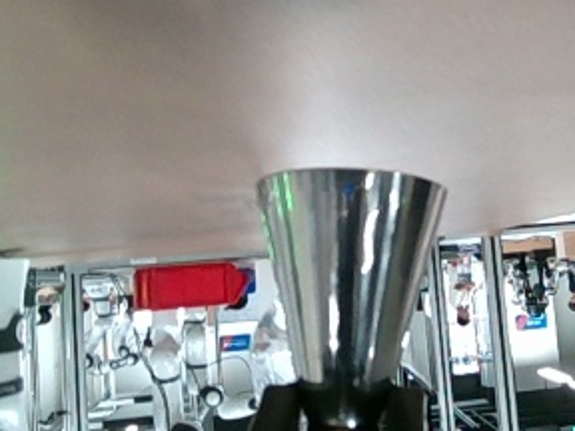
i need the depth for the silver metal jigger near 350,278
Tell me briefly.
Looks like 15.0 cm.
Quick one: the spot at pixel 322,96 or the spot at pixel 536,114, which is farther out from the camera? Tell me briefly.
The spot at pixel 536,114 sits farther back.
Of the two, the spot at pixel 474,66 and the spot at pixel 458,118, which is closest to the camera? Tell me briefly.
The spot at pixel 474,66.
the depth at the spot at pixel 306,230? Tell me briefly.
15.2 cm, roughly.
